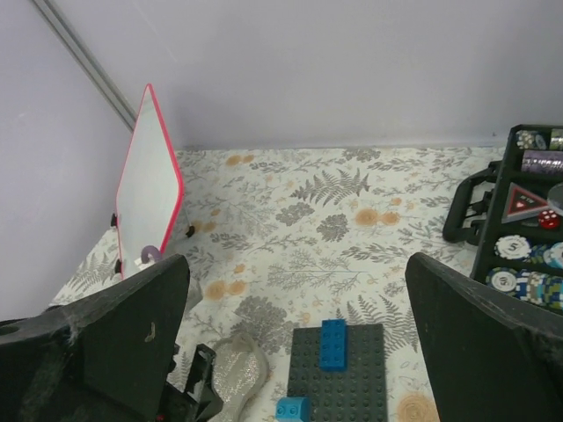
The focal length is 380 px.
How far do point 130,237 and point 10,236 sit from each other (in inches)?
10.62

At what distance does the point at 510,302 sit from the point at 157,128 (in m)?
0.65

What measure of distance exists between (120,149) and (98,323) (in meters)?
0.98

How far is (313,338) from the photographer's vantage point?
0.53 meters

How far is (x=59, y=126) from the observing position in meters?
0.84

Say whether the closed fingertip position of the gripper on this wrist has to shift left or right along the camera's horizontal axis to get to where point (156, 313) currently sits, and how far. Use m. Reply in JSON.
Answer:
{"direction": "left", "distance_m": 0.044}

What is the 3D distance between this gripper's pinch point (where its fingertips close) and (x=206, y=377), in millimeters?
277

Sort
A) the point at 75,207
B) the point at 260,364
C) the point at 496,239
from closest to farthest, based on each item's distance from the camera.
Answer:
1. the point at 496,239
2. the point at 260,364
3. the point at 75,207

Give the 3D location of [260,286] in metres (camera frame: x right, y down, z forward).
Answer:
(-0.033, 0.124, 0.630)

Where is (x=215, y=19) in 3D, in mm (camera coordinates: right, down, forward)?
(-119, -344, 690)

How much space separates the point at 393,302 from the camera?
0.53 meters

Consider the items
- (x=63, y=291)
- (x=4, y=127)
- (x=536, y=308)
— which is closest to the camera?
(x=536, y=308)

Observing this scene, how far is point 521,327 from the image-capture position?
0.07 m

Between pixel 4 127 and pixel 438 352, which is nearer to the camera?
pixel 438 352

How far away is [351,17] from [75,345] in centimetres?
64.1

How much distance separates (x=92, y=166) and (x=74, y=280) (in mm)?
269

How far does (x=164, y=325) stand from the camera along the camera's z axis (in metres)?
0.12

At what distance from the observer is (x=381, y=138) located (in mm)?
762

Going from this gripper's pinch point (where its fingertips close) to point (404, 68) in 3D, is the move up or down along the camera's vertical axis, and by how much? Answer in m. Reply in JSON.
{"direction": "up", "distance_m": 0.261}

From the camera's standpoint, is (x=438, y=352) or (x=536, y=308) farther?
(x=438, y=352)

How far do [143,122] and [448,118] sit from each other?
583 mm

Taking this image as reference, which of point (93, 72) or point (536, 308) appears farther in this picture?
point (93, 72)

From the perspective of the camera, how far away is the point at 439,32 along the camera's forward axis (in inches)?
22.47

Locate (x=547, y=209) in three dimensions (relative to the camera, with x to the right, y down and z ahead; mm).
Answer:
(349, -2, 479)

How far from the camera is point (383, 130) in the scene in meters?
0.75

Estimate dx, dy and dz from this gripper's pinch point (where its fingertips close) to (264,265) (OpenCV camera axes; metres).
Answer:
(-0.035, 0.073, 0.509)

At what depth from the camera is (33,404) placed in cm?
6.5
